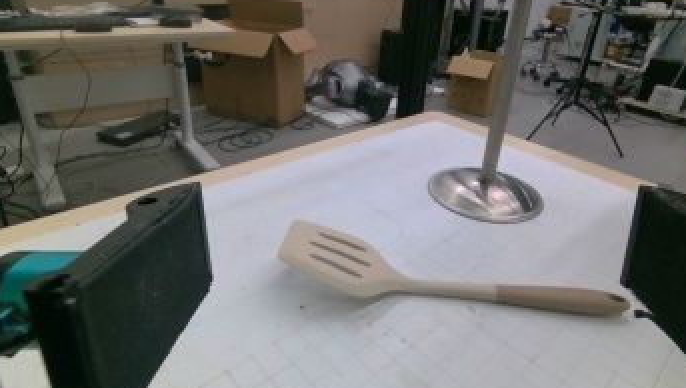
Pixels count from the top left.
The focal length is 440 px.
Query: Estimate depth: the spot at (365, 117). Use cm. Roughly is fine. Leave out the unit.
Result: 251
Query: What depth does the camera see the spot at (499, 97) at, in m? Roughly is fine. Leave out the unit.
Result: 0.50
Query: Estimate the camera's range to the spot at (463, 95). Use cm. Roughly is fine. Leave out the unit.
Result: 277
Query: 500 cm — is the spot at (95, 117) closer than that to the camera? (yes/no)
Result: yes
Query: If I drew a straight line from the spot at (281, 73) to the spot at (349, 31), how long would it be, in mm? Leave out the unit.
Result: 1076
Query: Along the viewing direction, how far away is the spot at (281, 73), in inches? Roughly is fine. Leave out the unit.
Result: 89
